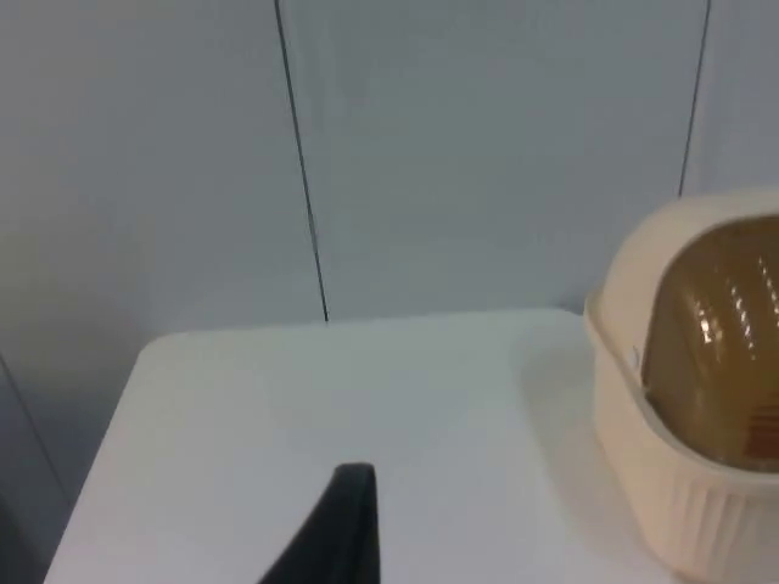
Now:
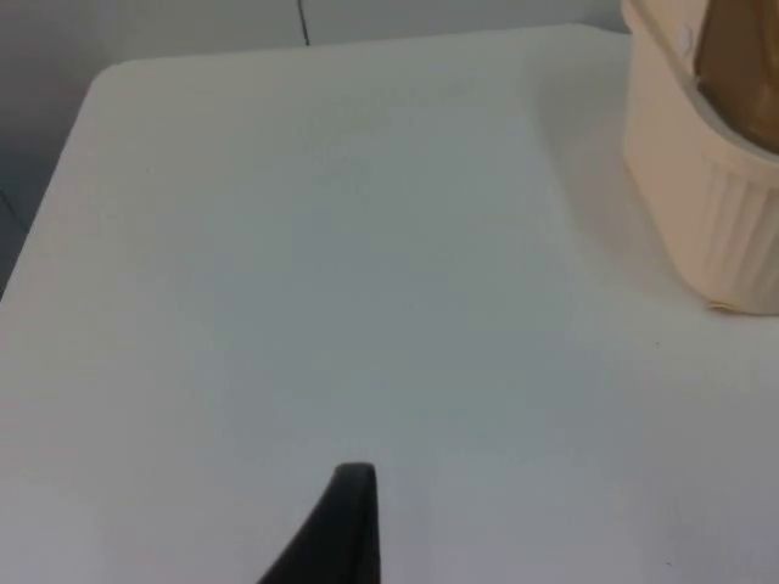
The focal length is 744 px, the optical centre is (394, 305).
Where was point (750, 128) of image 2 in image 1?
[688, 435]
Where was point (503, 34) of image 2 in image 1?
[490, 314]
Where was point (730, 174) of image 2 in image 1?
[677, 472]
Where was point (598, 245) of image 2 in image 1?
[578, 514]
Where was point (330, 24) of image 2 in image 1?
[345, 305]
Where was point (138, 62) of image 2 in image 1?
[180, 333]
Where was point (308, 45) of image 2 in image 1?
[327, 320]
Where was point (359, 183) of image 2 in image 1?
[370, 449]
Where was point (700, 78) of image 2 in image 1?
[647, 388]
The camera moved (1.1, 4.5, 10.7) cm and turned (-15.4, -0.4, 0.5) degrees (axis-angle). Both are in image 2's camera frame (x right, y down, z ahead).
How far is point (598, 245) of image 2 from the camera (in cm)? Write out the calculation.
Same point in image 1: (578, 514)
Lens distortion: small
Without the rotation = (578, 514) rotated by (15.4, 0.4, -0.5) degrees = (578, 307)
Disparity in y = 307 - 245 = 62 px
Pixels from centre = 307 - 305 = 2 px
Depth = (focal length * move down - pixels from centre * move ahead) / disparity = (744 * 4.5 - 2 * 10.7) / 62 = (3348 - 21.4) / 62 = 3326.6 / 62 = 53.7 cm
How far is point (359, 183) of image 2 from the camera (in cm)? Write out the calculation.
Same point in image 1: (370, 449)
Lens distortion: small
Without the rotation = (370, 449) rotated by (15.4, 0.4, -0.5) degrees = (376, 247)
Disparity in y = 247 - 183 = 64 px
Pixels from centre = 247 - 305 = -58 px
Depth = (focal length * move down - pixels from centre * move ahead) / disparity = (744 * 4.5 - (-58) * 10.7) / 64 = (3348 - (-620.6)) / 64 = 3968.6 / 64 = 62.0 cm
